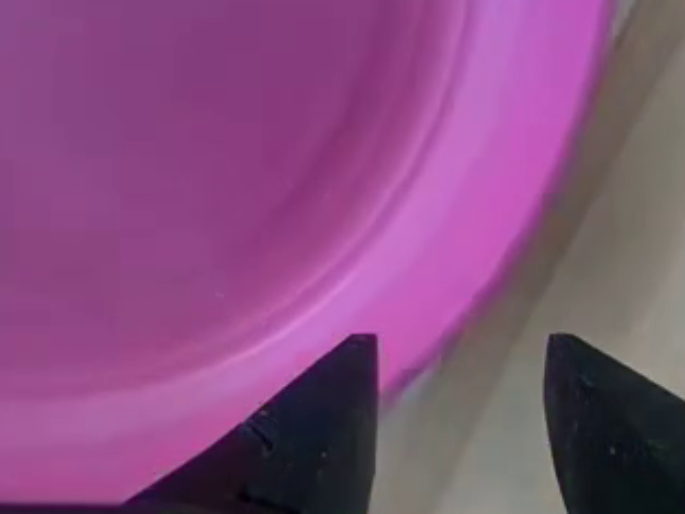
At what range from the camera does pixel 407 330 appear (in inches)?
5.11

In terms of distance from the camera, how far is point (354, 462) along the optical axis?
0.266 feet

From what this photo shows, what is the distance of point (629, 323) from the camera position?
14.5 cm

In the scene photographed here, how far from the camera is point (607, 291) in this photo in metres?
0.143

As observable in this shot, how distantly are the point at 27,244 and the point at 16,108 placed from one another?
25 mm

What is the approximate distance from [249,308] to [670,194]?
8.7 cm

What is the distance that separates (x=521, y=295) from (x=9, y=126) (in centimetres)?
10.1

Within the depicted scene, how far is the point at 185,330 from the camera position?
5.53 inches

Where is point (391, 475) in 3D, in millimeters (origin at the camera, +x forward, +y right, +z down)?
(152, 11, 46)

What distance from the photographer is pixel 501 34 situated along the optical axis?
12.5 centimetres

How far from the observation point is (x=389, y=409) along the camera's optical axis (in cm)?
14.8

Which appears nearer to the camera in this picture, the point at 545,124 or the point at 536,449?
the point at 545,124

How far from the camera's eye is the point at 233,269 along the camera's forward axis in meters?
0.138

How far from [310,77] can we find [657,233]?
0.076m

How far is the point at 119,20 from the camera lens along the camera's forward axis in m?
0.126

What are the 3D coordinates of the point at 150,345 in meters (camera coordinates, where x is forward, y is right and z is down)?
(0.141, -0.037, 0.017)

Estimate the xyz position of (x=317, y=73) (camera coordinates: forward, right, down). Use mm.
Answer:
(129, -4, -33)

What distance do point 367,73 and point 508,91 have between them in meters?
0.026

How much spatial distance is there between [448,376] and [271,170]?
2.18 inches

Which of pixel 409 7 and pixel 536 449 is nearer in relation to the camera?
pixel 409 7
